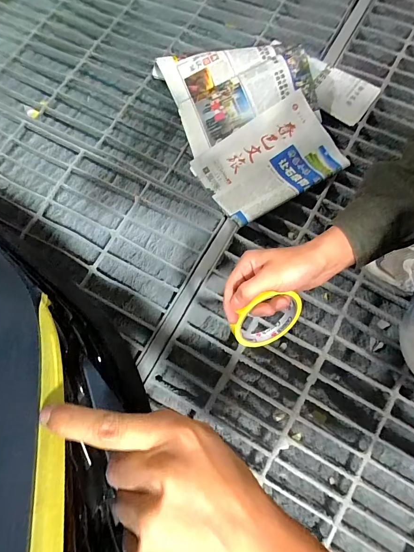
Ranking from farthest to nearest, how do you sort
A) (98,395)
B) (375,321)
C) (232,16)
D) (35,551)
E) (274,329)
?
(232,16)
(375,321)
(274,329)
(98,395)
(35,551)

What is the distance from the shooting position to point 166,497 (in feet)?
0.51

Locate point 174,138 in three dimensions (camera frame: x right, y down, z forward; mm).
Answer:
(-85, -358, 814)

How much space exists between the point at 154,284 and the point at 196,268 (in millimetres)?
96

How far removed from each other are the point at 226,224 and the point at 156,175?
28.2 cm

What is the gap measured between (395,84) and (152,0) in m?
0.65

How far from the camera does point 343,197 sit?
2.132ft

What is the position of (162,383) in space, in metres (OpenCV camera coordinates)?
(-0.081, 0.196, 0.576)

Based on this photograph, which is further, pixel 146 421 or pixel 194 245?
pixel 194 245

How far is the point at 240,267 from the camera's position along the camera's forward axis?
367 millimetres

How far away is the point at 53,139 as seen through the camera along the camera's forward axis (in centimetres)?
78.3

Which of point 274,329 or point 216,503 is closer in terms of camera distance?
point 216,503

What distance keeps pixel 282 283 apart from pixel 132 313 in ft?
1.26

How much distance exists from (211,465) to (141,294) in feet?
1.62

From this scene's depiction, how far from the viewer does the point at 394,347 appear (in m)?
0.58

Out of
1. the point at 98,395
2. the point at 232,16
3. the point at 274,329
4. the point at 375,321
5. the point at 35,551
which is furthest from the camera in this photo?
the point at 232,16

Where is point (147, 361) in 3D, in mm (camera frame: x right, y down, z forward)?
(-111, 159, 587)

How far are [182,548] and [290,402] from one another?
1.609 ft

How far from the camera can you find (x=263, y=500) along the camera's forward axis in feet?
0.61

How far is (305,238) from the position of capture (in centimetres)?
64.3

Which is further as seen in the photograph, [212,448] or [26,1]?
[26,1]

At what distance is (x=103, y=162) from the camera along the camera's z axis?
2.404 ft

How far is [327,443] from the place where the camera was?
576 mm
